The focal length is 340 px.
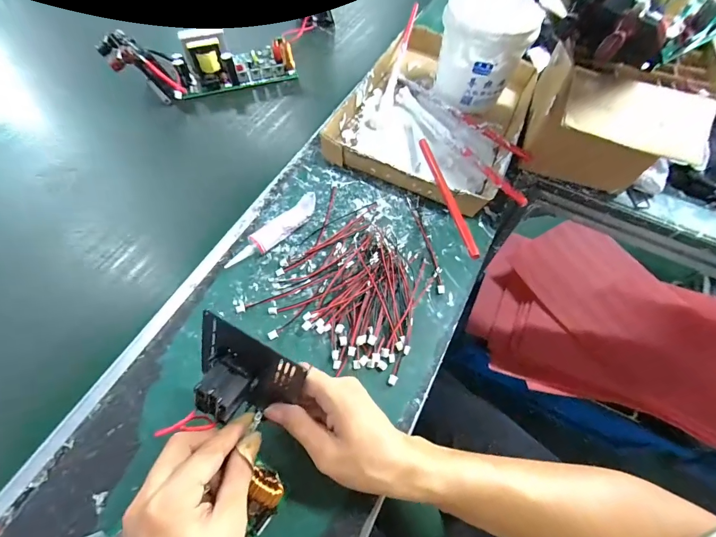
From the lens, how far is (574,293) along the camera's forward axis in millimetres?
876

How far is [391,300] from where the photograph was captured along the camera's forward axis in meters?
0.368

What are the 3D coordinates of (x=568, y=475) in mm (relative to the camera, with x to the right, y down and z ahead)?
(179, 176, 290)

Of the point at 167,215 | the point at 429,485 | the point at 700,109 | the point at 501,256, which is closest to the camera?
the point at 429,485

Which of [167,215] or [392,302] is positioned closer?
[392,302]

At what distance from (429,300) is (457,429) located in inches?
10.40

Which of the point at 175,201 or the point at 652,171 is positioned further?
the point at 175,201

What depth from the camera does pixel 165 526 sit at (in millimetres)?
200

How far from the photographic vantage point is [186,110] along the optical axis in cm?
55.7

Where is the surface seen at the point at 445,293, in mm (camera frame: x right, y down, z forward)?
(99, 29, 385)

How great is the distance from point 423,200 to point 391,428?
0.925 feet

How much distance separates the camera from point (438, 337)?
0.362 m

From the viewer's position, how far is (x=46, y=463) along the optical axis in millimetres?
304

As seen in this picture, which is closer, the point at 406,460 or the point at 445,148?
the point at 406,460

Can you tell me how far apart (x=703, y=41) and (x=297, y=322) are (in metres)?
0.582

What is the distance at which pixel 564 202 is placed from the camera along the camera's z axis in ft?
1.638

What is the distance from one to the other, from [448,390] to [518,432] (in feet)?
0.376

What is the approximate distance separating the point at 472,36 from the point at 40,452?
2.154ft

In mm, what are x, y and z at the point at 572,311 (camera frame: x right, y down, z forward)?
(559, 111, 885)

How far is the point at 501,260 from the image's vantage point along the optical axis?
3.098ft

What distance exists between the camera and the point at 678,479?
2.941 feet

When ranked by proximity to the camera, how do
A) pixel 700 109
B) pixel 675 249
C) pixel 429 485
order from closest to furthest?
pixel 429 485
pixel 700 109
pixel 675 249

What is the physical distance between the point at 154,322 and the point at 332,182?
0.270m
